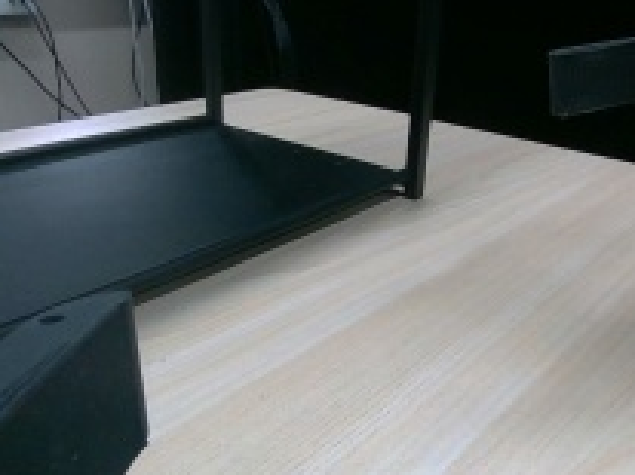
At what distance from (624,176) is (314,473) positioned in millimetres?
404

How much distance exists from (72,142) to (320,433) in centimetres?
33.2

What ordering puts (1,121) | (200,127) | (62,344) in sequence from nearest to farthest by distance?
(62,344), (200,127), (1,121)

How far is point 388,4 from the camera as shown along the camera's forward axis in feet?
3.918

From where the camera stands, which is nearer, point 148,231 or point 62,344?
point 62,344

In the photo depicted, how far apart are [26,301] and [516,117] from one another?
0.872 m

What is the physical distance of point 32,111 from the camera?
1.744m

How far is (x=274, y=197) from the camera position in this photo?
1.356 ft

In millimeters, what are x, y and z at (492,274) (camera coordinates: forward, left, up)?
(342, -92, -19)

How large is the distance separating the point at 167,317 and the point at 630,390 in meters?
0.196

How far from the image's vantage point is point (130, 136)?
507 millimetres

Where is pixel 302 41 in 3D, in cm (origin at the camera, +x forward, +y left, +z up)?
(137.9, 2.6, 39.6)

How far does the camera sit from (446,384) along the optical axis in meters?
0.253

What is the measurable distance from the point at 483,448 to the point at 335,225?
202 millimetres

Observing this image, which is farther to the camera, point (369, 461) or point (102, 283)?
point (102, 283)

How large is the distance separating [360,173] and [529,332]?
0.202 m

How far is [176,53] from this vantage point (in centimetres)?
144.6

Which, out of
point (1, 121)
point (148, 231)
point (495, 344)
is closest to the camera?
point (495, 344)

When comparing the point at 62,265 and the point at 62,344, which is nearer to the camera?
the point at 62,344

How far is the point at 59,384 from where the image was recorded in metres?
0.076

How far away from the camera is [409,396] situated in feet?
0.807

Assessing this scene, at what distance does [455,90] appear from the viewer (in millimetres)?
1095

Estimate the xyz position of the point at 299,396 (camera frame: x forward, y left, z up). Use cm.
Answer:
(24.6, 0.6, -5.9)
